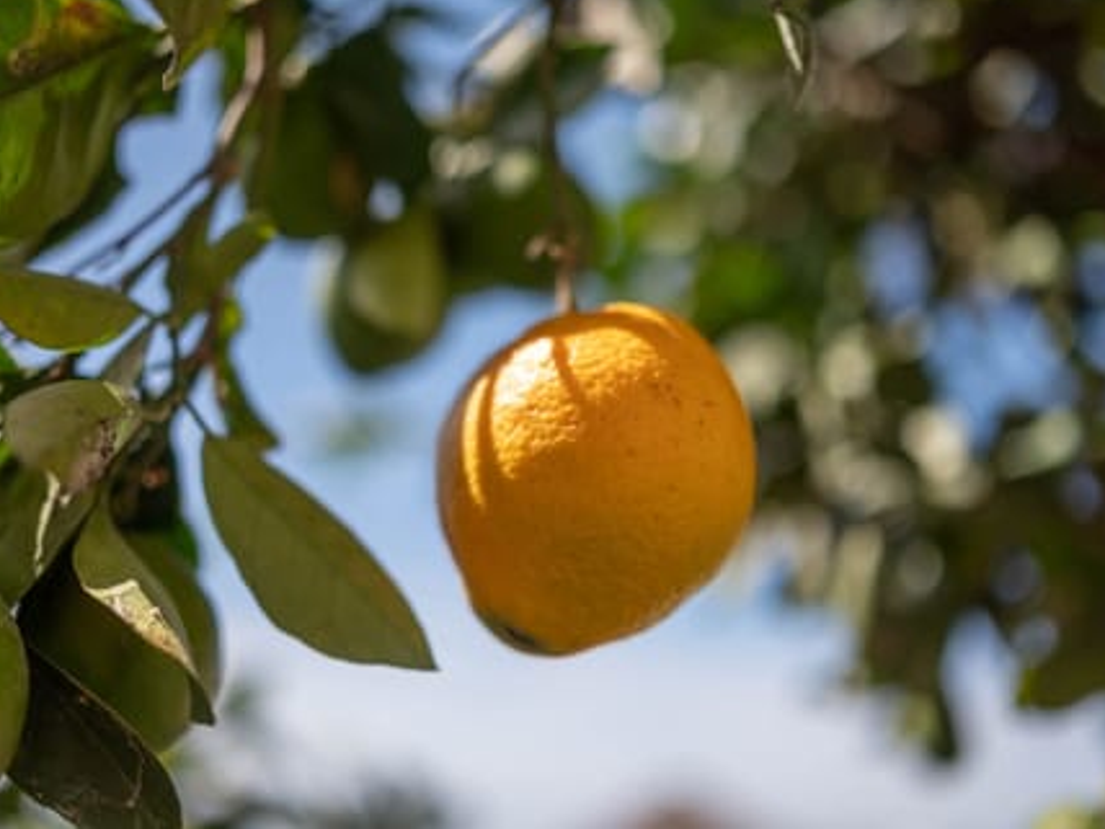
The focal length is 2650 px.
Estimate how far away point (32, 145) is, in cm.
65.2
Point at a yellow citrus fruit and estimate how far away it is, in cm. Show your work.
Location: (595, 476)
Edge pixels: (509, 641), (677, 318)
Size in pixels = sqrt((677 - 509)^2 + (641 - 318)^2) = 364 px
Physical size ≈ 8.6 cm
Distance from the camera = focal length * physical size / size in pixels = 2650 * 8.6 / 364 = 62.6 cm
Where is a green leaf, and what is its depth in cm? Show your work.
Location: (308, 564)
Edge pixels: (205, 442), (409, 667)
Size in pixels = sqrt((409 - 205)^2 + (667 - 442)^2) = 304 px
Physical size ≈ 6.9 cm
Distance from the camera = focal length * physical size / size in pixels = 2650 * 6.9 / 304 = 60.1 cm
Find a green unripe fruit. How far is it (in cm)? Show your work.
Location: (125, 649)
Edge pixels: (37, 592), (212, 690)
Size in pixels = sqrt((212 - 37)^2 + (690 - 592)^2) = 201 px
Physical size ≈ 4.6 cm
Distance from the camera = focal length * physical size / size in pixels = 2650 * 4.6 / 201 = 60.6 cm
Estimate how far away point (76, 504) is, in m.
0.603
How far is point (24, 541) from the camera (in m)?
0.609
